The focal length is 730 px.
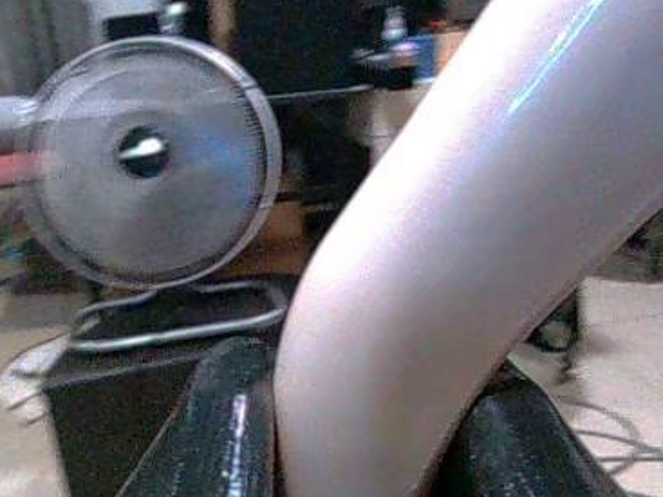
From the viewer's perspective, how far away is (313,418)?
0.232 feet

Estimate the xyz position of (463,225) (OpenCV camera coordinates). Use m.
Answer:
(0.012, -0.002, 0.067)

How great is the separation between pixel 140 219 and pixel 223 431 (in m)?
1.154

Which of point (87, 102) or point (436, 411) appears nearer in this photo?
point (436, 411)

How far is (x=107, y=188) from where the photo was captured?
1.173 m

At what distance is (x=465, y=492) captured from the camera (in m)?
0.070

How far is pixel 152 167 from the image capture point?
117.2 centimetres

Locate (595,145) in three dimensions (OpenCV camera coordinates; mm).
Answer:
(23, -9, 67)

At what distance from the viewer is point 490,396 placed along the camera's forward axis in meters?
0.074

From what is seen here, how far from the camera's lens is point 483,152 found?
0.066 metres

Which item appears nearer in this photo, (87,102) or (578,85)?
(578,85)

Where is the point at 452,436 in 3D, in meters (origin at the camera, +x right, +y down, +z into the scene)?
(0.012, 0.019, 0.073)

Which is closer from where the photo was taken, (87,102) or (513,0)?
(513,0)

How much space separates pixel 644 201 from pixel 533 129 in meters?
0.013

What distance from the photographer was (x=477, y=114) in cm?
6.6

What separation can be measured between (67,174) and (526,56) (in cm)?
119.6

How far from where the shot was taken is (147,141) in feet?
3.842

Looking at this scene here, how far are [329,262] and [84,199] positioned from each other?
117.0 centimetres

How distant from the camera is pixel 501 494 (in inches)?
2.52

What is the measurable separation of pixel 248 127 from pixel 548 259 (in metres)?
1.169
